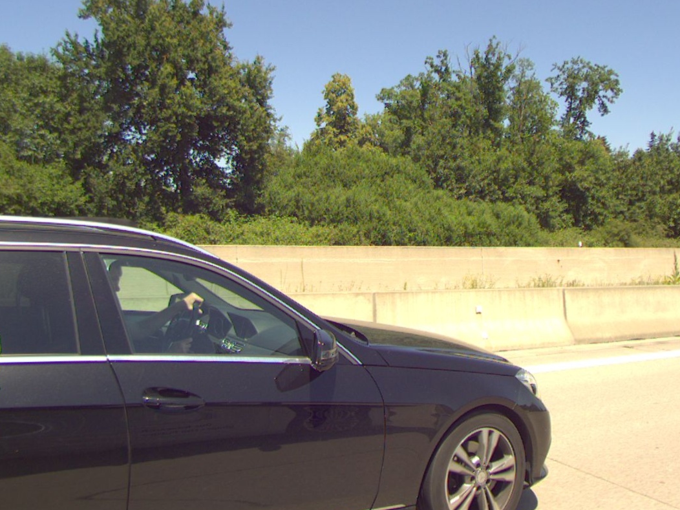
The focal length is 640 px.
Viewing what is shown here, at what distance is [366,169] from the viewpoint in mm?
41933

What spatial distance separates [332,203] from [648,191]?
31.6 m

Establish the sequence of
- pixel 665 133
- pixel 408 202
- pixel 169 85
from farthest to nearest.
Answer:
pixel 665 133
pixel 408 202
pixel 169 85

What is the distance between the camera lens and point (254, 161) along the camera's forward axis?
126ft

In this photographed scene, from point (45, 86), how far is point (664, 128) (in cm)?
5192

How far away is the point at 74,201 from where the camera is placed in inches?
1418

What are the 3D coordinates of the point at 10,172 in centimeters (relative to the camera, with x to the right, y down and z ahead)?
(-1715, -412, 3271)

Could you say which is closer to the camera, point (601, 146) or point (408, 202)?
point (408, 202)

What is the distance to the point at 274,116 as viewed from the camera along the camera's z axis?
41098 millimetres

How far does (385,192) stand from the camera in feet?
134

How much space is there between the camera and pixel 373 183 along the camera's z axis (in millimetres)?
41705

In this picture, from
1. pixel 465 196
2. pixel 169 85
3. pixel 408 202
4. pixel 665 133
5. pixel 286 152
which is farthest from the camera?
pixel 665 133

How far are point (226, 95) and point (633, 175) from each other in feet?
119

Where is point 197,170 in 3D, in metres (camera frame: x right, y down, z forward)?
(-9.07, -5.16, 40.11)

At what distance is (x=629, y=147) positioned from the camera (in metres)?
56.6

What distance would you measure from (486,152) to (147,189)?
25526 mm

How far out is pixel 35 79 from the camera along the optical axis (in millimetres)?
45413

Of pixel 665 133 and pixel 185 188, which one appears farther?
pixel 665 133

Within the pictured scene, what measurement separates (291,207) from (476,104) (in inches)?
1821

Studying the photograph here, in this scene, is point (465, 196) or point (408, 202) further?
point (465, 196)

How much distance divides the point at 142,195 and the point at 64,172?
583 centimetres

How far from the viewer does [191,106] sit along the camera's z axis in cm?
3620

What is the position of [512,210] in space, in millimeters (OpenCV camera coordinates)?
(11505, -2903, 42626)
